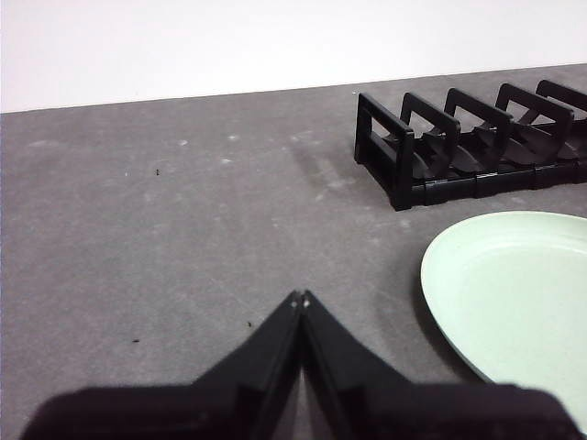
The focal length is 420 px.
### Drag the green plate at pixel <518, 297> horizontally toward the nearest side edge of the frame. Which of its sides is at the front, right or left?
right

### In which direction, left or right, would the rack at pixel <468, 137> travel across the frame if it were taken away from the middle?
right

